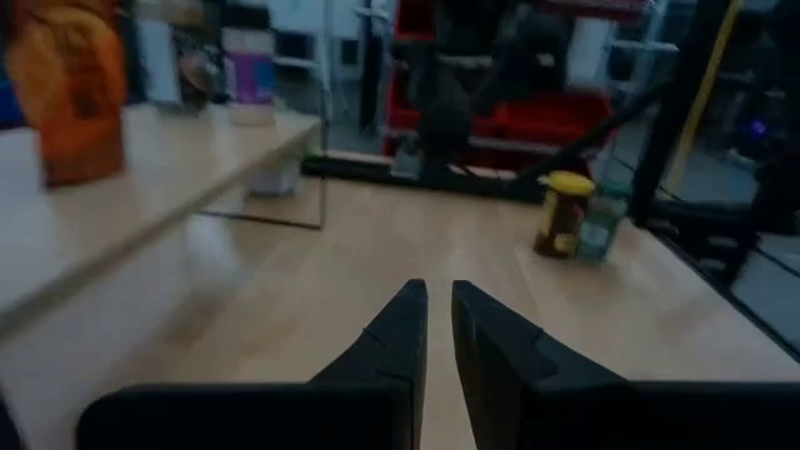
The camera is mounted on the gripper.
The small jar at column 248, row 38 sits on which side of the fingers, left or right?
left
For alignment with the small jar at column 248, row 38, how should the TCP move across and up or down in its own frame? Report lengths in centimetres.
left: 15.5 / up: 9.5
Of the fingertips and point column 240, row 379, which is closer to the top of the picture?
the fingertips
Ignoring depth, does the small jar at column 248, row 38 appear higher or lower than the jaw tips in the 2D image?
higher
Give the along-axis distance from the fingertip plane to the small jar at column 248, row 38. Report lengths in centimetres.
31.6
